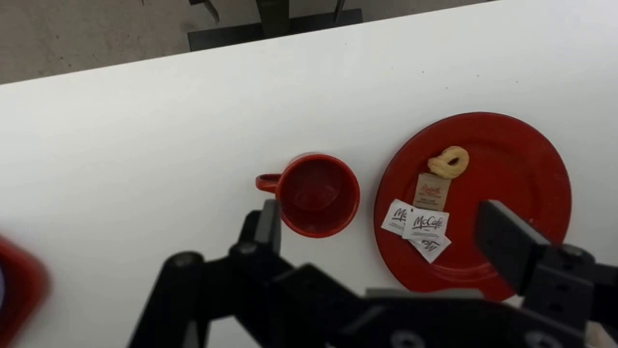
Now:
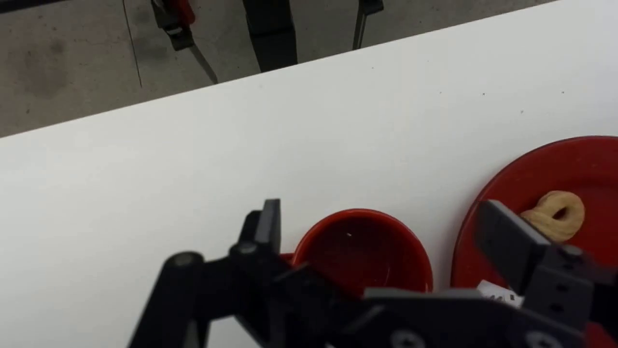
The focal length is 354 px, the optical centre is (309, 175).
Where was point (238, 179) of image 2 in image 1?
[239, 121]
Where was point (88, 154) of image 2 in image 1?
[124, 93]
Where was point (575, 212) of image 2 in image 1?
[462, 161]
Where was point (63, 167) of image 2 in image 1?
[106, 102]
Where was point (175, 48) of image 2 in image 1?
[185, 2]
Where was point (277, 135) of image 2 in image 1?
[268, 90]
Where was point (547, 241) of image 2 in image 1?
on the gripper
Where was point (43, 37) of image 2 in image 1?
out of view
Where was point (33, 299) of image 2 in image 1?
[93, 195]
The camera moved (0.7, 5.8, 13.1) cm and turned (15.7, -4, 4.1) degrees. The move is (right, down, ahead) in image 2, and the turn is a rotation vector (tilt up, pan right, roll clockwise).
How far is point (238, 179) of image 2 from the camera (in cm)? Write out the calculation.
In image 1: (239, 121)
Lens distortion: small
With the camera's turn undone = (239, 121) rotated by (-15.7, 4, -4.1) degrees = (264, 223)
Shift in y = 223 - 179 = 44 px
Pixels from centre = 223 - 175 = 48 px
Depth = (focal length * move down - pixels from centre * move ahead) / shift = (354 * 5.8 - 48 * 13.1) / 44 = (2053.2 - 628.8) / 44 = 1424.4 / 44 = 32.4 cm
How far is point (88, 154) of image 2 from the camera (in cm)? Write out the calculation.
In image 1: (124, 93)
Lens distortion: small
With the camera's turn undone = (124, 93) rotated by (-15.7, 4, -4.1) degrees = (156, 204)
Shift in x = 156 - 88 = 68 px
Pixels from centre = 156 - 309 = -153 px
Depth = (focal length * move right - pixels from centre * move ahead) / shift = (354 * 0.7 - (-153) * 13.1) / 68 = (247.8 - (-2004.3)) / 68 = 2252.1 / 68 = 33.1 cm
